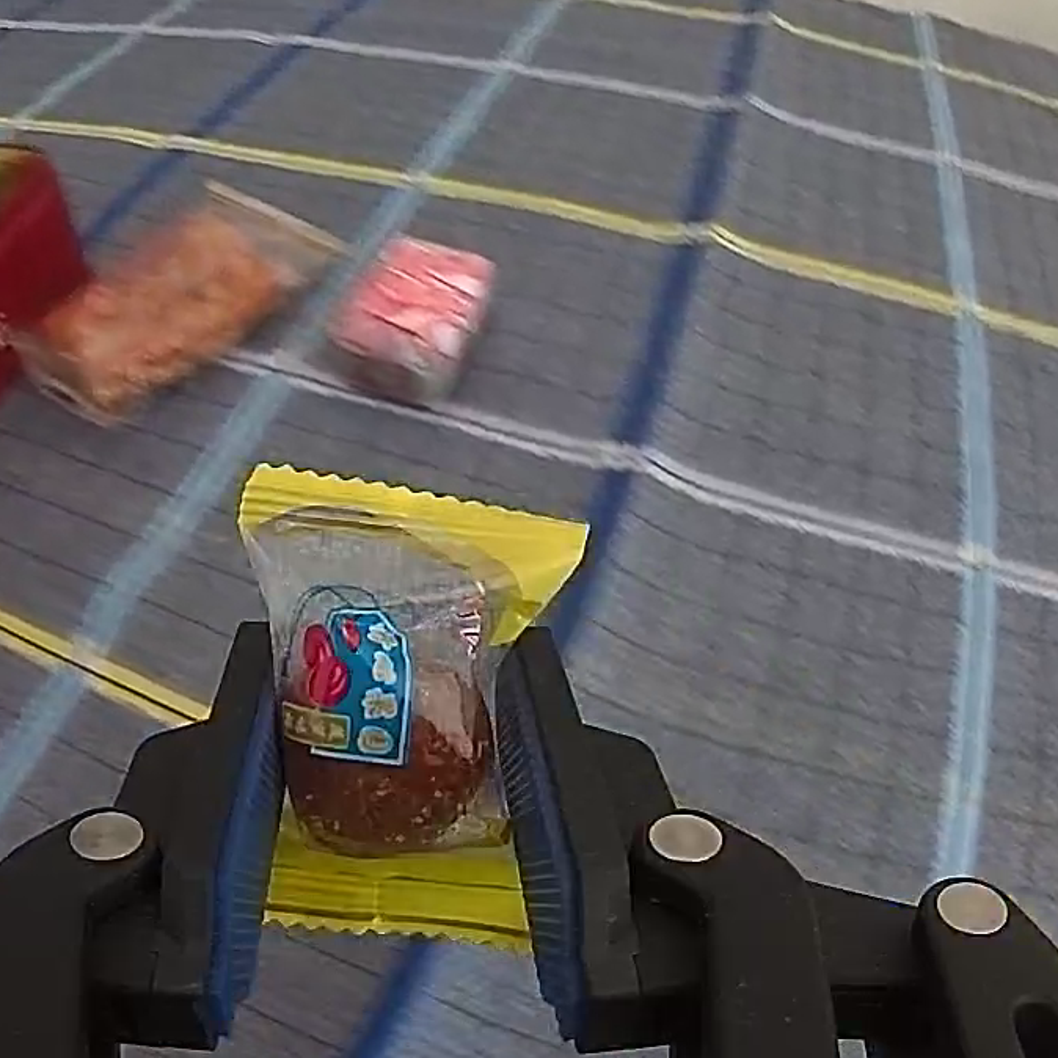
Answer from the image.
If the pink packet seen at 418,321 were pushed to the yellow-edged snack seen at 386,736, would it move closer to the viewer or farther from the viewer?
Closer
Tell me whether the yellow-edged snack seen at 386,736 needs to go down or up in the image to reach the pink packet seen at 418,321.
Up
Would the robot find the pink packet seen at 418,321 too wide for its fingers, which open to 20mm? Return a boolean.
True
